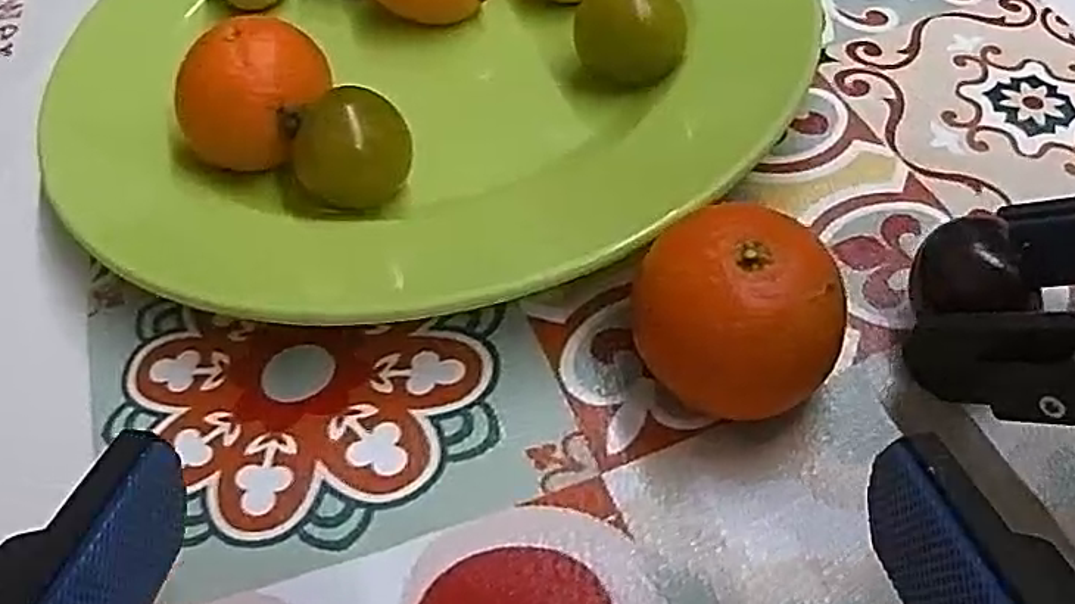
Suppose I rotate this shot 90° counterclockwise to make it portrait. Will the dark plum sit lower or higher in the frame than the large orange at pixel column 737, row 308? Higher
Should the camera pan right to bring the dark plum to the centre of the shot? Yes
